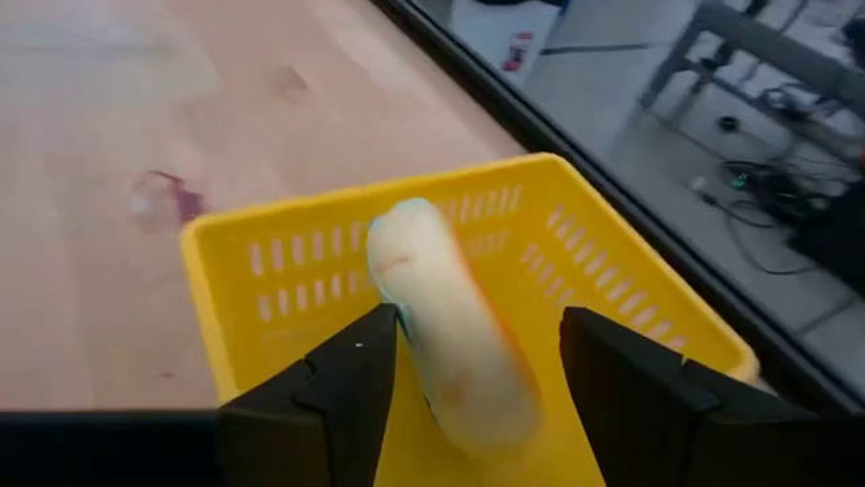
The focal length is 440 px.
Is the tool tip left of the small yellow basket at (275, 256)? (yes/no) No.
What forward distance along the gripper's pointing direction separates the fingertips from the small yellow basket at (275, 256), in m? Approx. 0.041 m.
